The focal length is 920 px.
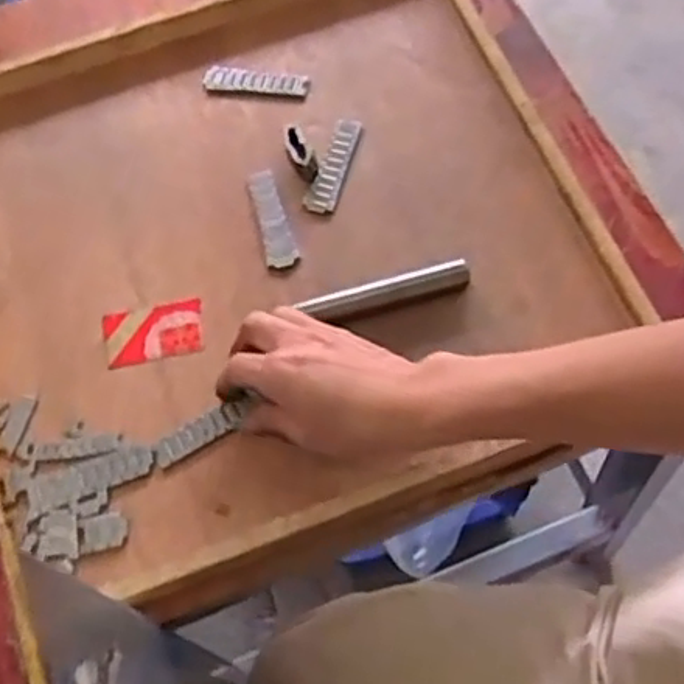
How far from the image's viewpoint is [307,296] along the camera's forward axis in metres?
0.570

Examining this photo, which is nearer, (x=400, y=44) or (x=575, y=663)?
(x=575, y=663)

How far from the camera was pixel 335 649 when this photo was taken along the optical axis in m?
0.580

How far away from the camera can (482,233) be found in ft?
1.898

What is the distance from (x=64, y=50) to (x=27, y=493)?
0.321m

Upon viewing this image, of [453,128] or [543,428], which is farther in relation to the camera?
[453,128]

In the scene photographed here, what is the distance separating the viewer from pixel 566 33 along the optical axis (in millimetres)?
1302

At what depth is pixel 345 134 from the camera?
629mm

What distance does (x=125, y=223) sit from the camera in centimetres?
61.9

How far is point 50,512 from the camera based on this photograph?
52.9 cm

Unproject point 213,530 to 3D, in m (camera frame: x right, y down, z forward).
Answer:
(-0.071, 0.104, 0.514)

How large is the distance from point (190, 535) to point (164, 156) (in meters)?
0.269

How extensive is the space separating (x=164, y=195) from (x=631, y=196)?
0.312 meters

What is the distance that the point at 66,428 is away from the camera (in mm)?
553

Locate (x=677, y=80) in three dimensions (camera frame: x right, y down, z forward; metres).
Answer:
(0.467, -0.366, 1.260)

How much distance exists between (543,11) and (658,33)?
0.169 meters

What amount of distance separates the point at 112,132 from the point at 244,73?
0.337 feet

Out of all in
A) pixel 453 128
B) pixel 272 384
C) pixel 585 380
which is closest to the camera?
pixel 585 380

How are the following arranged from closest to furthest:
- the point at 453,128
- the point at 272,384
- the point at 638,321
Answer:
the point at 272,384, the point at 638,321, the point at 453,128

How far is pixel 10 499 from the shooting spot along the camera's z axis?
53.4cm

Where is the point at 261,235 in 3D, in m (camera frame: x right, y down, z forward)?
(-0.052, -0.069, 0.597)

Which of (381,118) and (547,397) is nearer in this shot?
(547,397)

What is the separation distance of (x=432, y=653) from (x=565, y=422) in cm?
18.6
